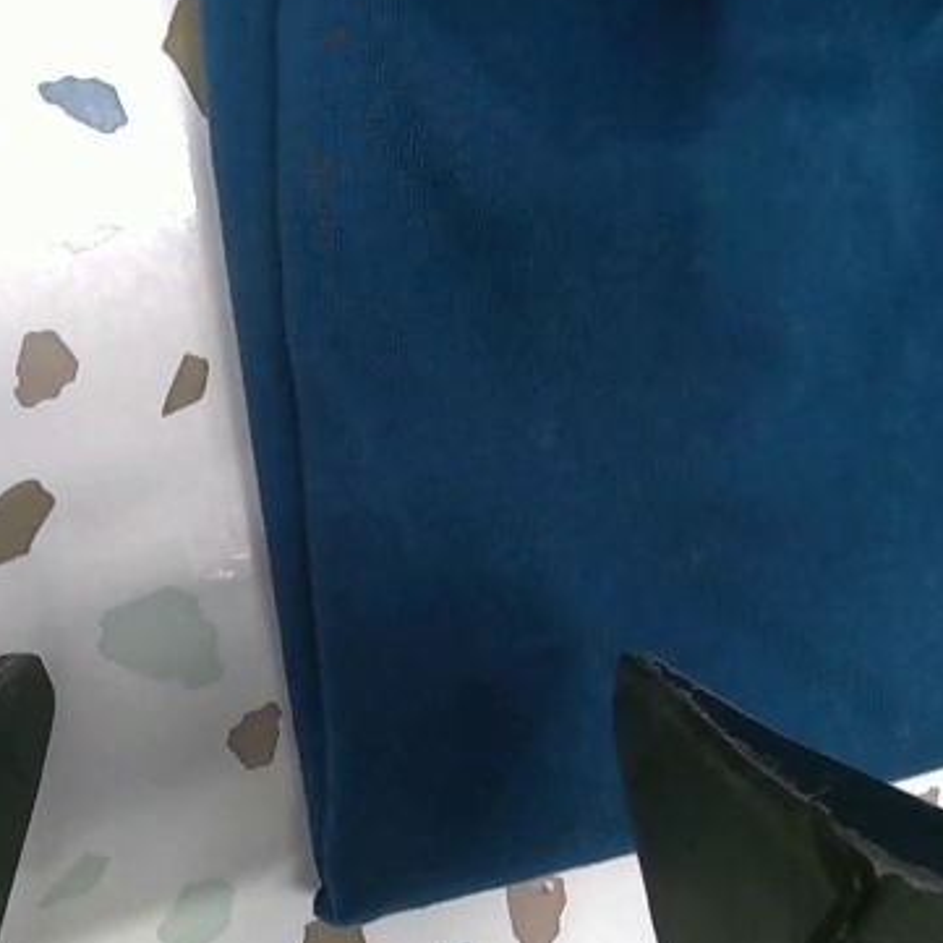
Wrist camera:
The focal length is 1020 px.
Quick one: is the navy cloth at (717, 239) leftward of the tool tip? -> No.
What distance separates the navy cloth from the camera in cm? Reply in plain English. -> Maybe 16.2 cm.
